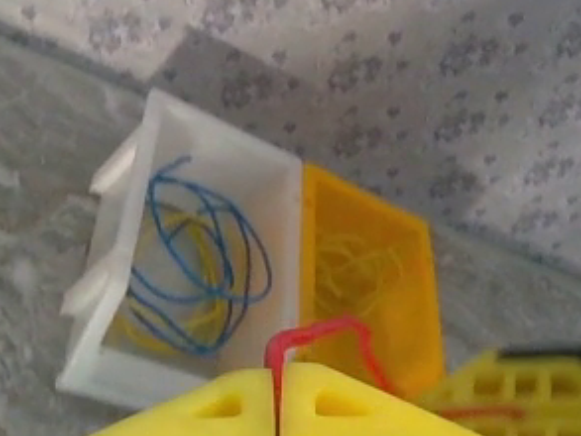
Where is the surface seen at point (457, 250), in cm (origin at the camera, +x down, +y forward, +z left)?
(2.9, 75.0, -15.6)

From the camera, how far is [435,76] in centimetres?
60.8

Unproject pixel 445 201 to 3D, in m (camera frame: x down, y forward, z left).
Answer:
(-0.017, 0.760, -0.148)

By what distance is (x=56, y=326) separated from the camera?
0.47m

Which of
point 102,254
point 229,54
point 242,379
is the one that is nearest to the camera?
point 242,379

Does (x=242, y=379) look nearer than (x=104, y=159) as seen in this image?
Yes

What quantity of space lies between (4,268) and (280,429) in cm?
42.0

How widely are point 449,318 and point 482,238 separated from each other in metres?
0.13

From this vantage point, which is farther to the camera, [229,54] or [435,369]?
[229,54]

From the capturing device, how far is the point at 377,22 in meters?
0.56

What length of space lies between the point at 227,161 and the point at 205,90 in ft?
0.34

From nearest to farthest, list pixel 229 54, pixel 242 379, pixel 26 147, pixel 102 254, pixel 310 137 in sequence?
pixel 242 379
pixel 102 254
pixel 26 147
pixel 229 54
pixel 310 137

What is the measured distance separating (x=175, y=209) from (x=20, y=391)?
0.16 m

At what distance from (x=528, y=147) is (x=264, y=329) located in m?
0.33

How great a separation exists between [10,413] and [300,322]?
0.559ft

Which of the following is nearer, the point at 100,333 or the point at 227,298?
the point at 100,333

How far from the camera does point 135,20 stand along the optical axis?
1.792ft

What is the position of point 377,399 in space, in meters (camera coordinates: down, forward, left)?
(0.018, 0.084, -0.009)

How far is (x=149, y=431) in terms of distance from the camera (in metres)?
0.08

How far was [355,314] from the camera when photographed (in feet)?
1.97

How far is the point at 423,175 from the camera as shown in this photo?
0.72 meters

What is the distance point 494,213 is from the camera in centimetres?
78.0

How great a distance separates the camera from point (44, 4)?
0.53 m
